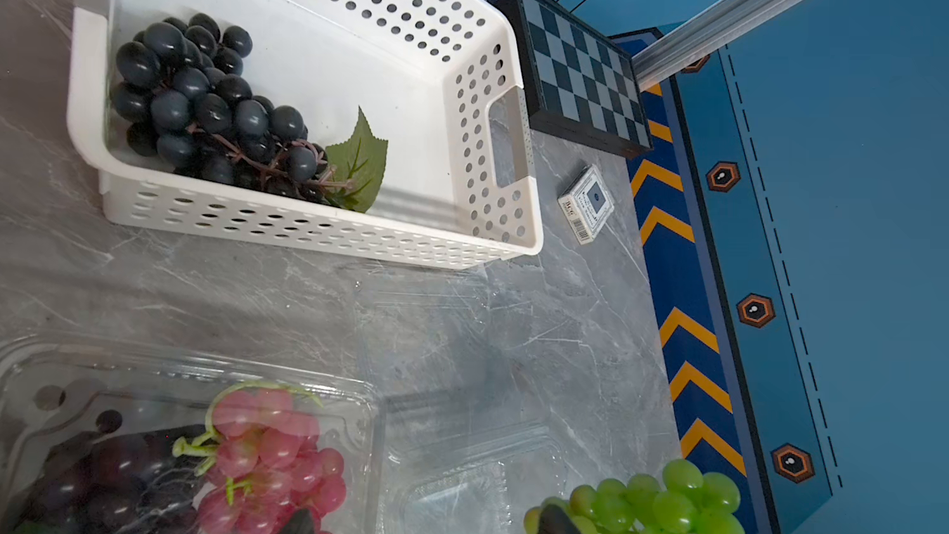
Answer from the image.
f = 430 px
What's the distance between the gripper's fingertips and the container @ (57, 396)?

5.6 inches, roughly.

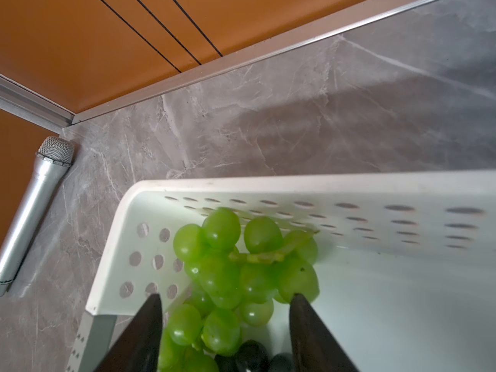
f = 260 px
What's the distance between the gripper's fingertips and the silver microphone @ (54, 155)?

15.5 inches, roughly.

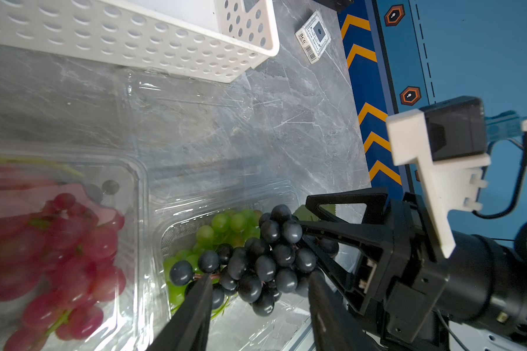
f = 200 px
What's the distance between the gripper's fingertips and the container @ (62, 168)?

6.8 inches, roughly.

